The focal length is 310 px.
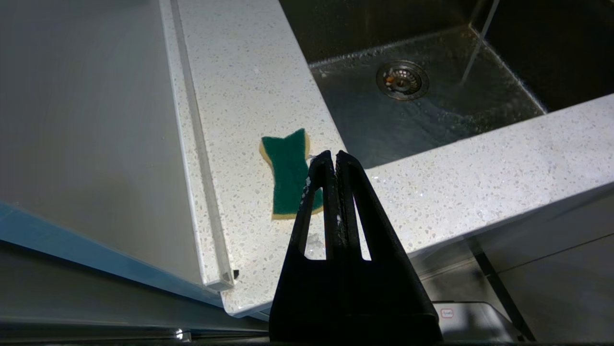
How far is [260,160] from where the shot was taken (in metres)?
0.350

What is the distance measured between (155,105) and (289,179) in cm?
15.9

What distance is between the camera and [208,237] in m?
0.297

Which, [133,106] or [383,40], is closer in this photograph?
[133,106]

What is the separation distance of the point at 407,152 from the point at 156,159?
48.2 cm

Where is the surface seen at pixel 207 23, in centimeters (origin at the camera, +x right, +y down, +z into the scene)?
(-14.5, -22.3, 45.0)

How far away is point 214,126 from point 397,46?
56.4 centimetres

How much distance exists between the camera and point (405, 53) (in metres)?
0.743

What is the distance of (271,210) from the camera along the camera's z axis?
1.059ft

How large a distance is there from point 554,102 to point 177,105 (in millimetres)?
708

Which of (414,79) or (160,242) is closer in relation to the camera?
(160,242)

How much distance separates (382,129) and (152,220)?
0.510m

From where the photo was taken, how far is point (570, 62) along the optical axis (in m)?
0.587

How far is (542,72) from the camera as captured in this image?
2.098 feet

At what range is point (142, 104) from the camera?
0.297 meters

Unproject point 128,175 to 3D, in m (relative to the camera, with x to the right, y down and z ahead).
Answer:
(-0.134, -0.002, 0.232)

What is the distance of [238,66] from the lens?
415mm

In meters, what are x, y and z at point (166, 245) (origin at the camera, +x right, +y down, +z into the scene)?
(-0.112, 0.054, 0.246)

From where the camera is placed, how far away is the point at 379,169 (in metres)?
0.338

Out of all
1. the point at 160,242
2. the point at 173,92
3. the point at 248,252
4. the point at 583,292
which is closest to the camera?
the point at 160,242

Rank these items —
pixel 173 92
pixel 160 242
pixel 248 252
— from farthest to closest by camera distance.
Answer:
pixel 173 92 → pixel 248 252 → pixel 160 242

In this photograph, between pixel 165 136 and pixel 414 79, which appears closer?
pixel 165 136

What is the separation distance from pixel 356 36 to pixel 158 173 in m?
0.587
